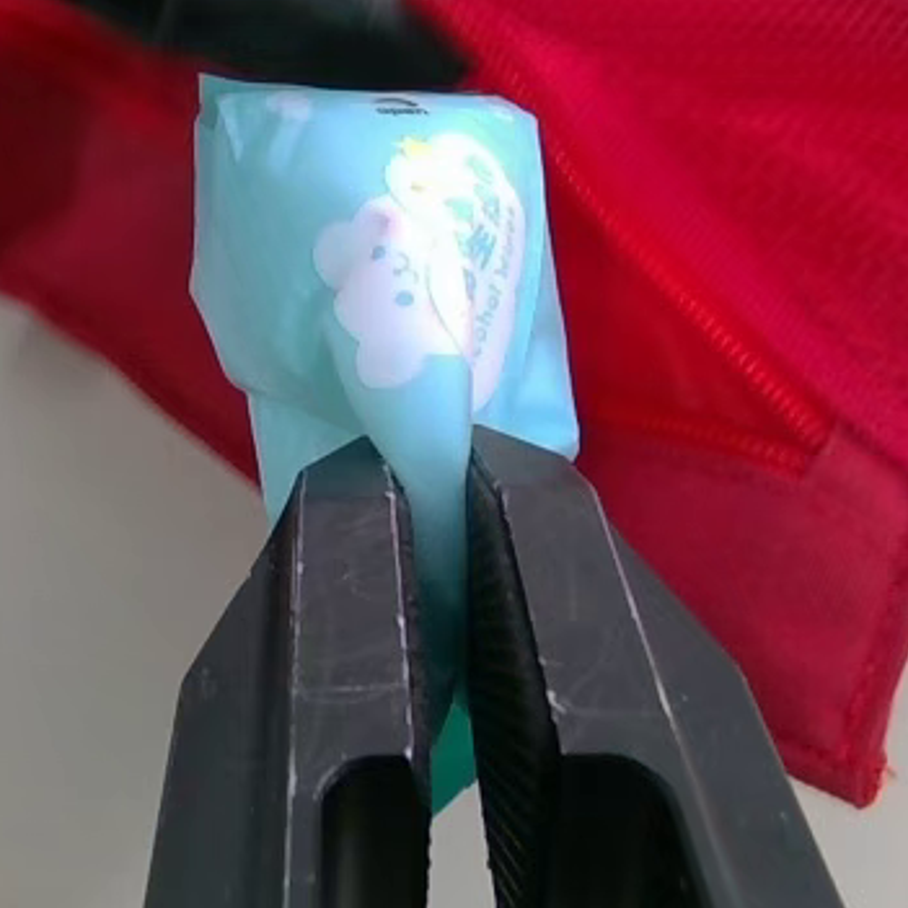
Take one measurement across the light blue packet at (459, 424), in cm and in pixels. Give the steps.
Actual span ≈ 3.8 cm
Edges: (256, 452), (571, 409)
Span in the image = √((571 - 256)² + (452 - 409)²) = 318 px
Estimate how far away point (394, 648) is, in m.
0.063
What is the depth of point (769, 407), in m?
0.146
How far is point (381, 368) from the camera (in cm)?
8.6
